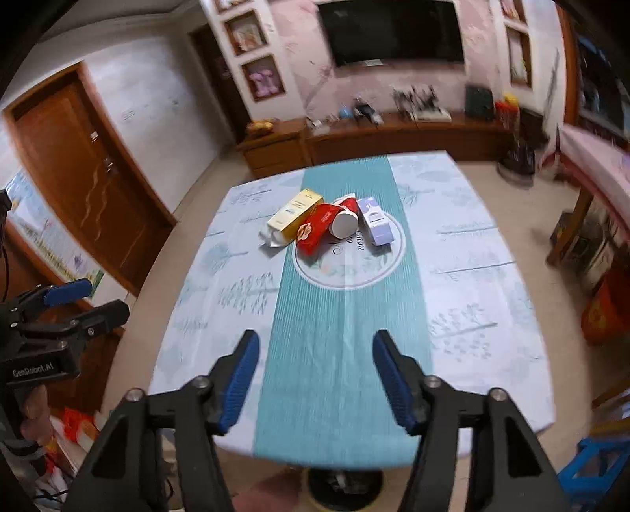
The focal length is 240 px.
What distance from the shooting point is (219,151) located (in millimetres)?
2879

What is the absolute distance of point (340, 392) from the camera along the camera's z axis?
0.899ft

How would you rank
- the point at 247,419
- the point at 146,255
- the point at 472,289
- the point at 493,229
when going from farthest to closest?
1. the point at 146,255
2. the point at 493,229
3. the point at 472,289
4. the point at 247,419

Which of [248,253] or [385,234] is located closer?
[385,234]

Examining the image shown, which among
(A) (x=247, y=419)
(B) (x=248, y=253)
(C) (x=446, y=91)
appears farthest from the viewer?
(C) (x=446, y=91)

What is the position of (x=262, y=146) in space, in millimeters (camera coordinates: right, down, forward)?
(-380, -893, 1537)

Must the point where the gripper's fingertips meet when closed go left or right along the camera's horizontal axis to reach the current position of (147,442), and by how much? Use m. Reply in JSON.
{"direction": "left", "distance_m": 0.054}

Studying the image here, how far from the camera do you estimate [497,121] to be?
1.259 m

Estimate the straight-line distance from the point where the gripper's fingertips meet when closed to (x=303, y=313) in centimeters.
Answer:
23.3

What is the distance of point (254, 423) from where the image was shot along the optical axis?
0.270m

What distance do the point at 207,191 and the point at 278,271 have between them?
93.77 inches

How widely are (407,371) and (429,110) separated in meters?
1.996

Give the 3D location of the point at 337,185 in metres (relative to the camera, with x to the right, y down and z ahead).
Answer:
(0.050, -0.204, 0.545)

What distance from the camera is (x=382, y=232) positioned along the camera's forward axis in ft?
1.242

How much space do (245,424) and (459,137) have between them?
2.022 m

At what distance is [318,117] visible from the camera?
1776mm

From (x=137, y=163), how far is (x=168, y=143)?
0.520m

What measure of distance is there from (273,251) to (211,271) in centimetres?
14.5

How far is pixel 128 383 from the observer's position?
3.602 feet

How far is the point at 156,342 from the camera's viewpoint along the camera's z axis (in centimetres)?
125.5

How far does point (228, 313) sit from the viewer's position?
1.298 feet

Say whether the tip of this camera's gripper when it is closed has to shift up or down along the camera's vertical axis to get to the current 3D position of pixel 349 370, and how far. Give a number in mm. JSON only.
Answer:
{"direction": "down", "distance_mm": 91}

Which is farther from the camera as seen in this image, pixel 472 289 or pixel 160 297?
pixel 160 297

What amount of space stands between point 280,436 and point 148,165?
8.260ft

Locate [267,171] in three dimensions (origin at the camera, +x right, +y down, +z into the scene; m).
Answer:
(-0.369, -0.763, 1.708)

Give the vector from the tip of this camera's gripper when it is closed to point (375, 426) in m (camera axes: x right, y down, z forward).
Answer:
(0.070, 0.147, 0.107)

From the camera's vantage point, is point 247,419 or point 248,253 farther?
point 248,253
